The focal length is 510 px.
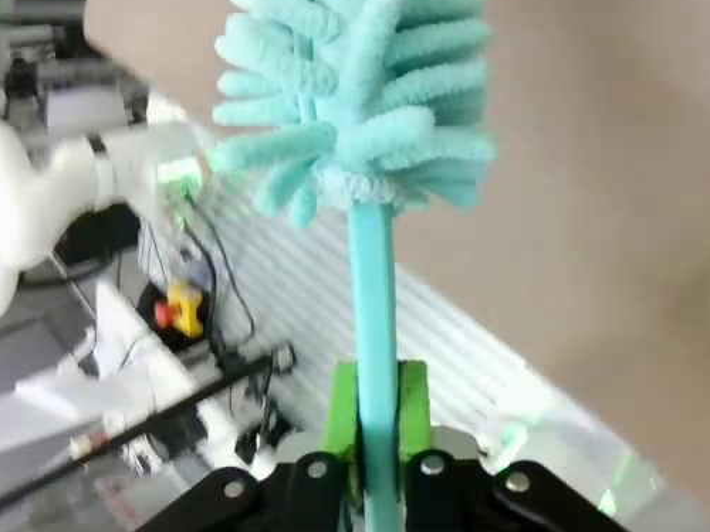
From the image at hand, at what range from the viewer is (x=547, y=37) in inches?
13.73

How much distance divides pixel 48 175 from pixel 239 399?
54.2 cm

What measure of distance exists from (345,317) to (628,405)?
453 mm

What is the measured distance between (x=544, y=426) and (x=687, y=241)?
1.096 feet

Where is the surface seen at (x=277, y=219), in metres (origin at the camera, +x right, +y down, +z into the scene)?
(-0.122, -0.074, 0.797)

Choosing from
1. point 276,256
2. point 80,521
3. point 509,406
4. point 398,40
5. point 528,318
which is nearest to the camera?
point 398,40

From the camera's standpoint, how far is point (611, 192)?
13.98 inches

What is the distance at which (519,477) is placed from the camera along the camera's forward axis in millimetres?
96

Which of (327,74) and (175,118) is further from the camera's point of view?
(175,118)

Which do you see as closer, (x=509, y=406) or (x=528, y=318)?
(x=528, y=318)

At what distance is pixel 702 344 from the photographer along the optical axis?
1.102 ft

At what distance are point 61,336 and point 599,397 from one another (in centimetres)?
427.8

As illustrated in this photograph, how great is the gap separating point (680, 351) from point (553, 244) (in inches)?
5.49

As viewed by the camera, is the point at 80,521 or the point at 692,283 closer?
the point at 692,283

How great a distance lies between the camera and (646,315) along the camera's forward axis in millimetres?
361

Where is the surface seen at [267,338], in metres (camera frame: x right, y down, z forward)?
(-0.156, 0.129, 0.898)

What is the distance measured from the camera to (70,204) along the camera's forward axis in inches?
27.51

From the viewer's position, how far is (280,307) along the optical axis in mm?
852

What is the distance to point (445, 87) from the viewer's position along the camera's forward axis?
106mm

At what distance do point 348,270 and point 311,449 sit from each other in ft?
2.031

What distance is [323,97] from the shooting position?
10.8 cm

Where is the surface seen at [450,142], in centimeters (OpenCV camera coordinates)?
(2.0, -2.6, 10.4)

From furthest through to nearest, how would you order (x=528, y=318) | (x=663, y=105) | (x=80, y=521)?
(x=80, y=521) > (x=528, y=318) > (x=663, y=105)
